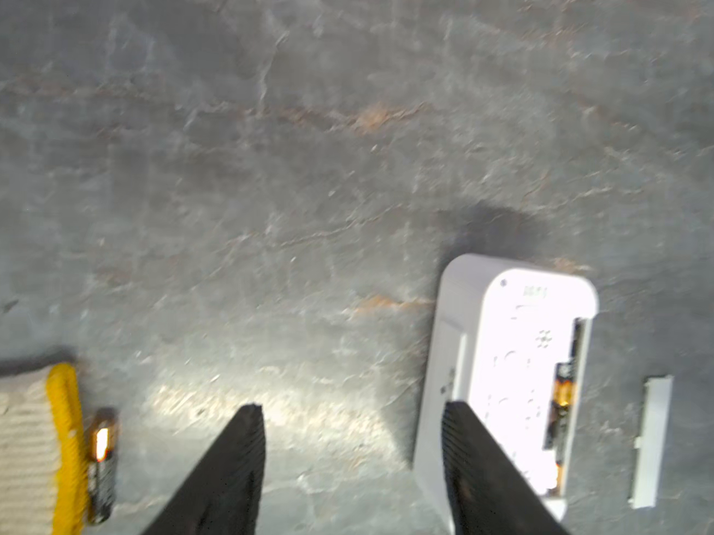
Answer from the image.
1. If I want a cropped picture showing the alarm at pixel x=515, y=376 without the loose battery at pixel x=102, y=466, should I cut from the right or left side?
left
2. If you're looking at the loose battery at pixel x=102, y=466 in the image and want to look at the alarm at pixel x=515, y=376 next, which way do you shift your gaze, right or left?
right
